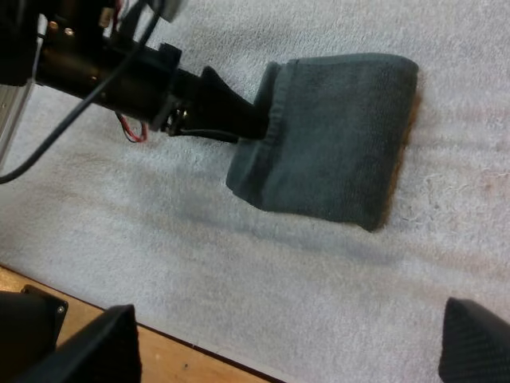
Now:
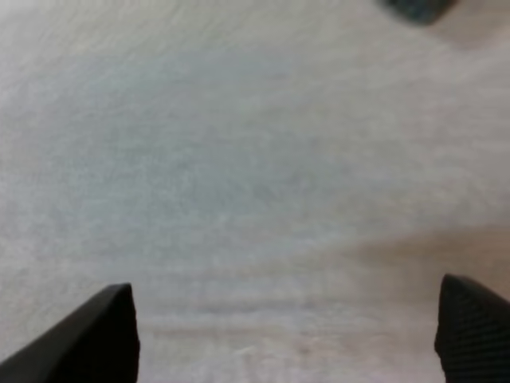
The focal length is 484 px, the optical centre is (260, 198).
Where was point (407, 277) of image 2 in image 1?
out of view
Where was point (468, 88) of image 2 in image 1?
out of view
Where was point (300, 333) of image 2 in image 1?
[486, 168]
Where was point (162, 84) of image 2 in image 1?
out of view
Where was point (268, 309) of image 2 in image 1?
[458, 145]
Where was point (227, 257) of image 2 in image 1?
[427, 98]
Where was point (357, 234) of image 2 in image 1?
out of view
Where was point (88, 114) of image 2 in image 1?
out of view
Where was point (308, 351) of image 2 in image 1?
[490, 184]
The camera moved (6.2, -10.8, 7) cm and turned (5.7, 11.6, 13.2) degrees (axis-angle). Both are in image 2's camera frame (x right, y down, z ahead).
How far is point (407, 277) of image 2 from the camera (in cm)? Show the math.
Match in image 1: out of view, so can't triangulate
Depth ≈ 32.4 cm
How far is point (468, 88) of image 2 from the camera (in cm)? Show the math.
Match in image 1: out of view, so can't triangulate
Depth ≈ 33.9 cm
